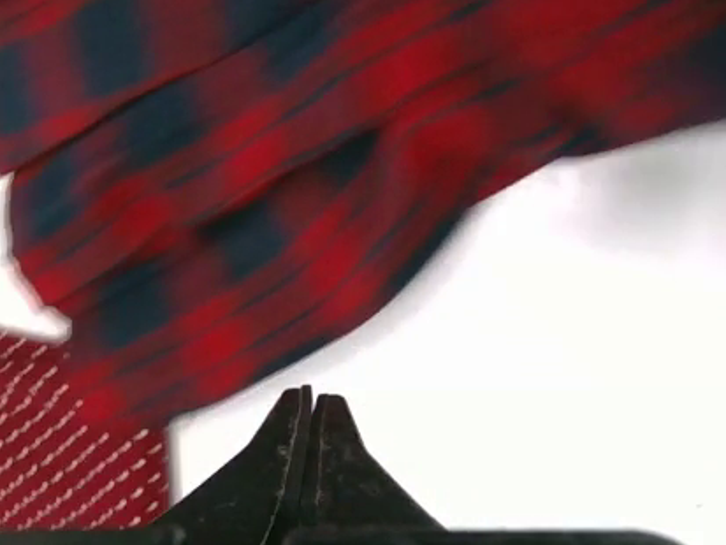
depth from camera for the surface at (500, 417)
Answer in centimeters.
approximately 31.5 centimeters
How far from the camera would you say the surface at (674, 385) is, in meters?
approximately 0.282 meters
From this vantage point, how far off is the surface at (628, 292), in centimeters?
approximately 28.4 centimeters
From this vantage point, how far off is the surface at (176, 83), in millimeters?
approximately 314 millimeters
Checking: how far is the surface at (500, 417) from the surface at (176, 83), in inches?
approximately 8.3 inches
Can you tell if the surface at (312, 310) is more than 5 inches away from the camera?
yes
